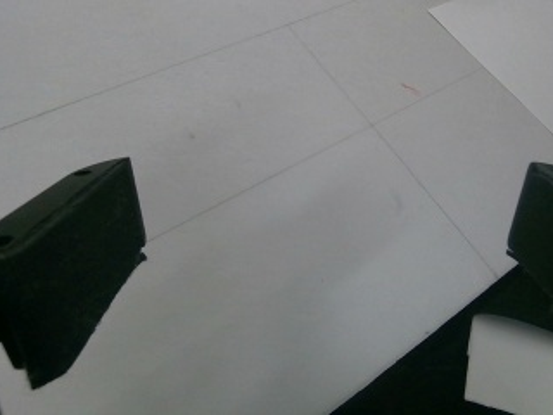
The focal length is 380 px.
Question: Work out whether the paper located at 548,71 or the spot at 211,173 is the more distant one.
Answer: paper located at 548,71

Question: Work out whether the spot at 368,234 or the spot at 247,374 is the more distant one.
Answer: spot at 368,234

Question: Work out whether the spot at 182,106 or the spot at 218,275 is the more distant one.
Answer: spot at 182,106

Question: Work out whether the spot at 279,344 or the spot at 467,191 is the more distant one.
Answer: spot at 467,191

